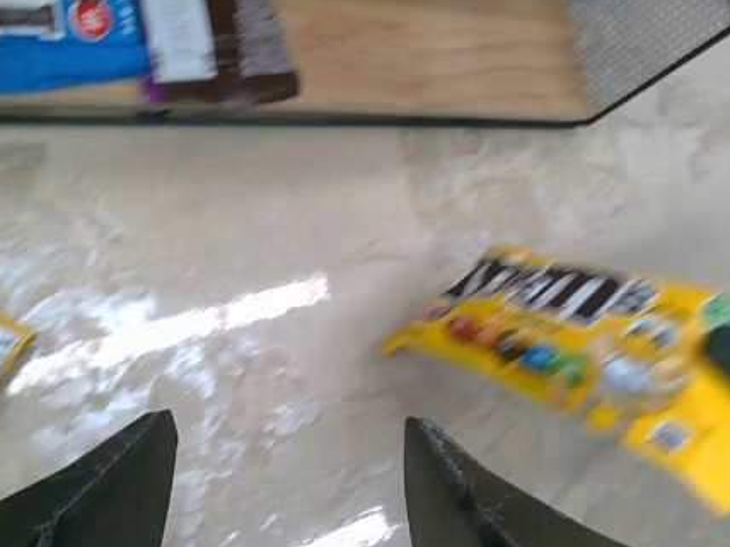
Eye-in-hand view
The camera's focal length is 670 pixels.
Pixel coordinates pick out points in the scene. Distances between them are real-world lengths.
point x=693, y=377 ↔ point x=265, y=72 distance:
18.9 cm.
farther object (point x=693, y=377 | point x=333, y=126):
Point x=333, y=126.
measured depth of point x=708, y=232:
39.1 cm.
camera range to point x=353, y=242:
29.1 cm.
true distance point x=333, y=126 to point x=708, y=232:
23.2 cm.
